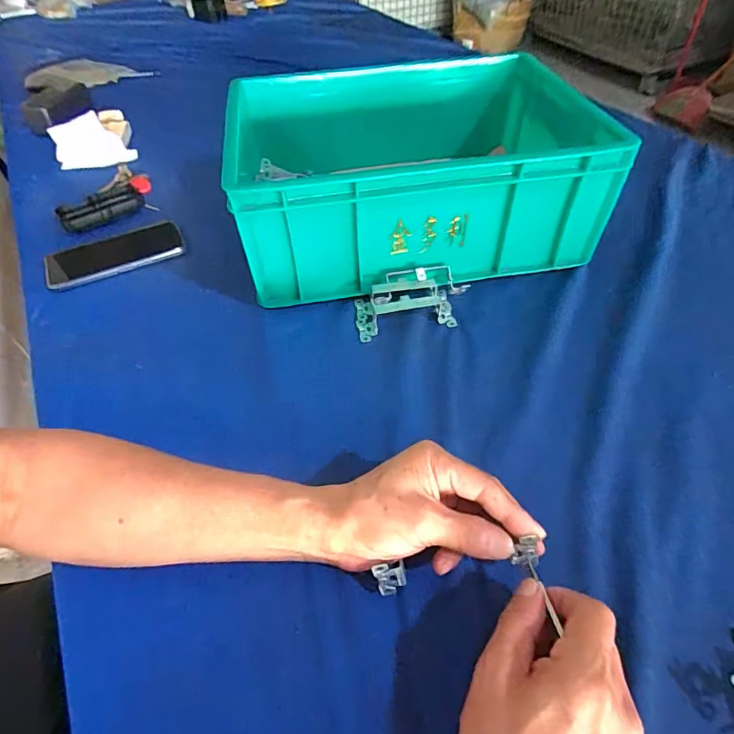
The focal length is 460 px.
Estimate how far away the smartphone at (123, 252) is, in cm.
59.5
